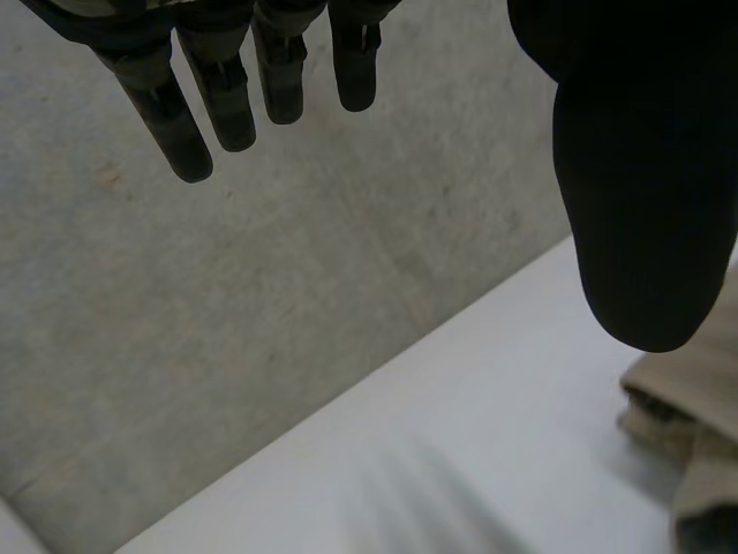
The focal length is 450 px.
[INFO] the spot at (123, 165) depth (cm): 56.7
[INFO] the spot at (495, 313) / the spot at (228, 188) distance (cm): 39.2
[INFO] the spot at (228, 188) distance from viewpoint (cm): 60.0
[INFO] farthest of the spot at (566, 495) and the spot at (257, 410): spot at (257, 410)
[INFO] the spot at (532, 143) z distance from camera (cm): 70.6
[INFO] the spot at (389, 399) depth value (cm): 54.7
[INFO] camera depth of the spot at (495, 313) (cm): 60.8
